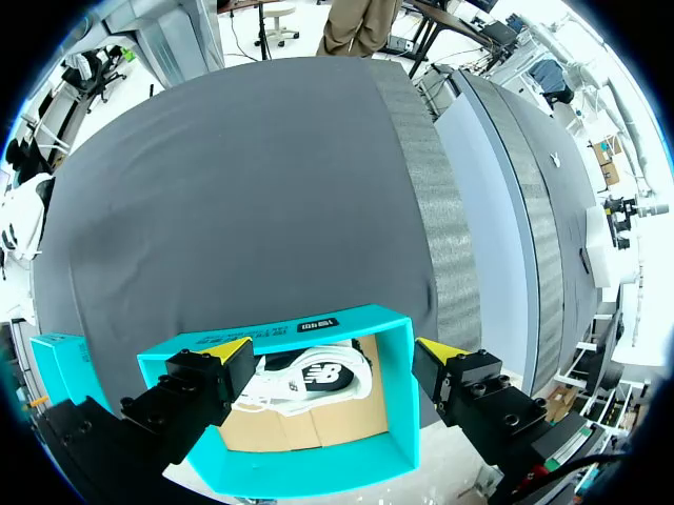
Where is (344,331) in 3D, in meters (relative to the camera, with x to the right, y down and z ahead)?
(0.011, 0.083, 0.240)

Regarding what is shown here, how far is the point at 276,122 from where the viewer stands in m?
0.389

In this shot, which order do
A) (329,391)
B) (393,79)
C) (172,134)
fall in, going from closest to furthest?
(329,391) → (172,134) → (393,79)

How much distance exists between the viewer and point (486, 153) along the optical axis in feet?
1.932

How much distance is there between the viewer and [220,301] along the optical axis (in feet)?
1.131

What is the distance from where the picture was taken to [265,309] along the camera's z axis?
356 millimetres

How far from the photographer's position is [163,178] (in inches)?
13.52

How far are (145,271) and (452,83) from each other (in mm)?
1836

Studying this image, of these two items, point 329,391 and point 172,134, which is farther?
point 172,134

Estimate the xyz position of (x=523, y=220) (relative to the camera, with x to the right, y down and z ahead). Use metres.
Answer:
(0.594, -0.118, 0.506)

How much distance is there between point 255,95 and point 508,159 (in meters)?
0.754

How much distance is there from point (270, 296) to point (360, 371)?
191 millimetres

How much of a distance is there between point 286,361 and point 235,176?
0.331 meters

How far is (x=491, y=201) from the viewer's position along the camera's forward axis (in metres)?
0.632

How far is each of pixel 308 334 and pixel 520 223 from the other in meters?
0.706

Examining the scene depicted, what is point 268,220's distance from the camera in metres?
0.370

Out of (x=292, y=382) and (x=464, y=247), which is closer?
(x=292, y=382)

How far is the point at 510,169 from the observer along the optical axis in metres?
0.507

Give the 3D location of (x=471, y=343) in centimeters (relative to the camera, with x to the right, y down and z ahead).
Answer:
(30.9, 19.4, 41.0)

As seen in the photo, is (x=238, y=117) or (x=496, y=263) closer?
(x=238, y=117)

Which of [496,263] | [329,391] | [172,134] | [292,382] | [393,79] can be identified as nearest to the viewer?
[292,382]

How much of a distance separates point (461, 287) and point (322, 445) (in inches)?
17.44

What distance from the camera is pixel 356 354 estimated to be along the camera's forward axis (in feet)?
0.959
